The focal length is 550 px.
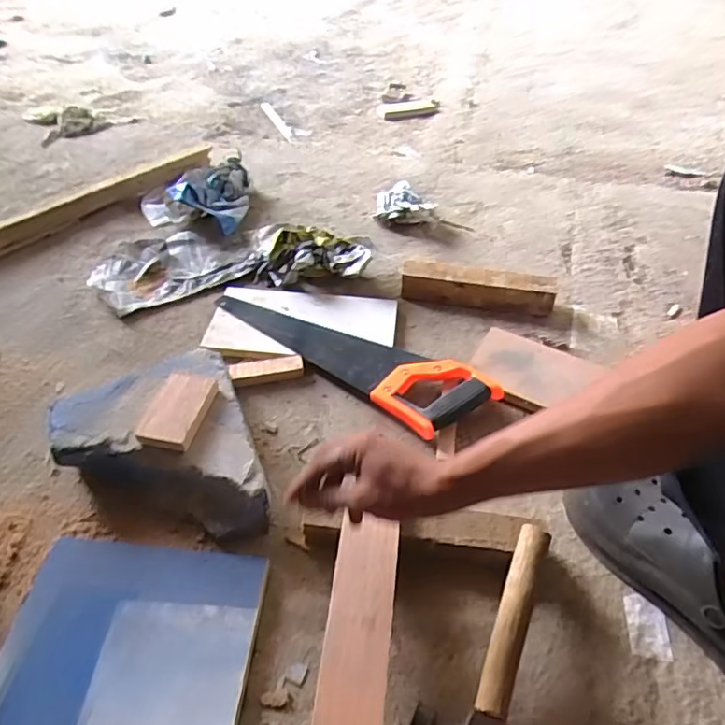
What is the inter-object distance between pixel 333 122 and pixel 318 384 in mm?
905

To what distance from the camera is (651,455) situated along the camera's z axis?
359mm

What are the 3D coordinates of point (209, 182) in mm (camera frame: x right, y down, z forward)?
(-280, -329, 1012)

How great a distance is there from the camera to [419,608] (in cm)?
54.4

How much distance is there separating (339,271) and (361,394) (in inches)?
9.10

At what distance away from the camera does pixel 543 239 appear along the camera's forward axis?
1001mm

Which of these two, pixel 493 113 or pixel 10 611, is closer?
pixel 10 611

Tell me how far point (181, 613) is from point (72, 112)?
1.167 meters

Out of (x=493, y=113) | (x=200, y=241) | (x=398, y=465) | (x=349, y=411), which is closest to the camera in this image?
(x=398, y=465)

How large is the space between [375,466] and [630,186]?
1015mm

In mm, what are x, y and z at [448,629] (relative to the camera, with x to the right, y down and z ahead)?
(84, 258, 535)

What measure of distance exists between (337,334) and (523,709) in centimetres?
49.6

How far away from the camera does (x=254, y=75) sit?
159.4 centimetres

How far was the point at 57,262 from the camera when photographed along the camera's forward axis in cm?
93.6

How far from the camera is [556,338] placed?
81.4 cm

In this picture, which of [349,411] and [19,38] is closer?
[349,411]

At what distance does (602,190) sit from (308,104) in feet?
2.614

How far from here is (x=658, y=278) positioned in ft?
3.059

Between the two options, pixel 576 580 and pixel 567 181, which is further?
pixel 567 181

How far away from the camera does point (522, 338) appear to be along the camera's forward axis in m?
0.802

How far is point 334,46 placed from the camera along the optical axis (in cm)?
180.4

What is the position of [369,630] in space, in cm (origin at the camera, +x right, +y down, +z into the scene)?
(0.6, 23.4, 48.4)

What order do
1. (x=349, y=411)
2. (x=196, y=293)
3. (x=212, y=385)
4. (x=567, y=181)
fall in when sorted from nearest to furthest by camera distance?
1. (x=212, y=385)
2. (x=349, y=411)
3. (x=196, y=293)
4. (x=567, y=181)
